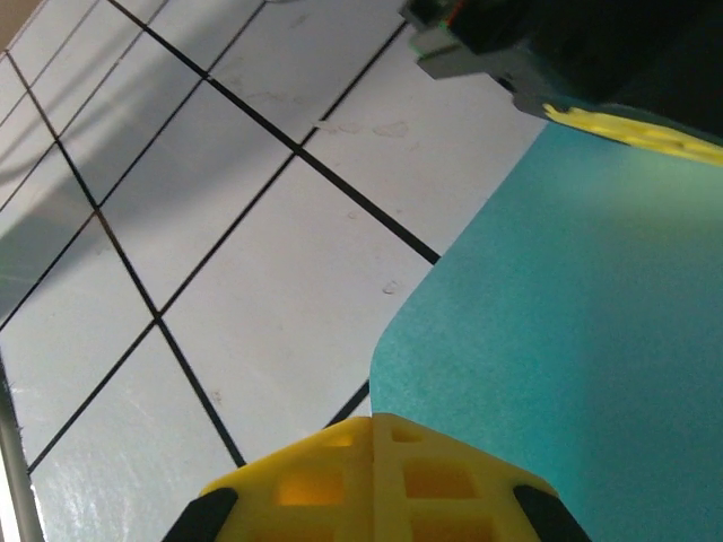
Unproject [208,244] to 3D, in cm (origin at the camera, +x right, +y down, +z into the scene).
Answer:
(-7.1, -1.5, 20.6)

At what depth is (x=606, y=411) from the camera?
113 mm

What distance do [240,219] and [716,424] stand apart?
180mm

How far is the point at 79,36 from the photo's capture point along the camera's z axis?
35.7cm

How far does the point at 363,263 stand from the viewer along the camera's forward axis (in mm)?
164

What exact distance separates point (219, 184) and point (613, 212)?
0.169m

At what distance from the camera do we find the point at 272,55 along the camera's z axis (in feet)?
0.755

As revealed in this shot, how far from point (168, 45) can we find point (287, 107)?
0.133 meters

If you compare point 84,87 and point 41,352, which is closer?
point 41,352

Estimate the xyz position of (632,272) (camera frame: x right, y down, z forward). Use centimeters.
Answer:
(7.4, -0.1, 12.1)

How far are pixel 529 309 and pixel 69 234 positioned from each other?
0.264 metres

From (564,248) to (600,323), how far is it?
0.024 meters

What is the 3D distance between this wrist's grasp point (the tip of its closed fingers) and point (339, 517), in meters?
0.036

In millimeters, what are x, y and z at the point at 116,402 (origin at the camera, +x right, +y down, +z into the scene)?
(-110, 57, 200)

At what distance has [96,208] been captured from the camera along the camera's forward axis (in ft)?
0.857

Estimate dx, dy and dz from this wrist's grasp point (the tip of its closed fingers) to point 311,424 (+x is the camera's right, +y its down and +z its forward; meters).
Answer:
(-0.019, 0.016, 0.060)

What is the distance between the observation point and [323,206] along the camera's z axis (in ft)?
0.595

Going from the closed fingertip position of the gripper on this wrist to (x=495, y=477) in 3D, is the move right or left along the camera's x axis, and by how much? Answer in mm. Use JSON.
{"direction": "right", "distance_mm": 18}

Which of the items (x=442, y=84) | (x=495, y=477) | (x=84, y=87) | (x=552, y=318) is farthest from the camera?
(x=84, y=87)

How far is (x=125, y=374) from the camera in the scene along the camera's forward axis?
0.667ft

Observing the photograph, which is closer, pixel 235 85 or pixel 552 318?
pixel 552 318

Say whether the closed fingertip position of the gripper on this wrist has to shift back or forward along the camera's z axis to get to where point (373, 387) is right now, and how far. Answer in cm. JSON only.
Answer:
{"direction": "forward", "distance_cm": 5.1}

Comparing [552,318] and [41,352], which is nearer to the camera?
[552,318]

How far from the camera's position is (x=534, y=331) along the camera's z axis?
12.9cm

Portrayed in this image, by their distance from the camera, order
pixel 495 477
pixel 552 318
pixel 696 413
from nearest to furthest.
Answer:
pixel 495 477 < pixel 696 413 < pixel 552 318

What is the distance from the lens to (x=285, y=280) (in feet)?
0.585

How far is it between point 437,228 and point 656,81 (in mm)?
83
